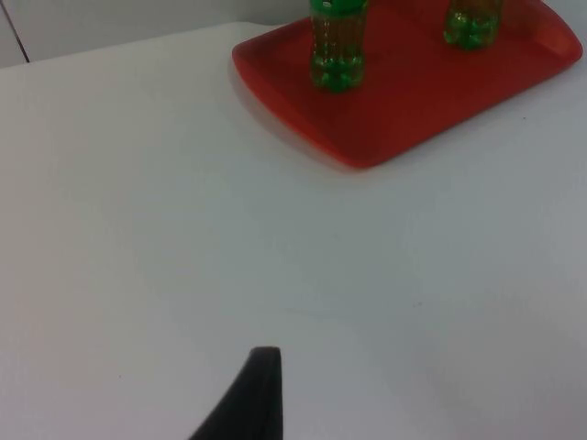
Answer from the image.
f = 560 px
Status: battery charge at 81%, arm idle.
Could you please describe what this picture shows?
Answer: A mostly bare white surface has a red tray near the top with the lower parts of two green, bottle-like objects on it, and a dark shape, likely part of the gripper, shows at the bottom edge.
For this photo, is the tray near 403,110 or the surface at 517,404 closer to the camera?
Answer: the surface at 517,404
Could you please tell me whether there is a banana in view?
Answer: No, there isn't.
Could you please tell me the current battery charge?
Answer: The battery charge is at 81%.
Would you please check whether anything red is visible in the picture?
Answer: Yes, there is.
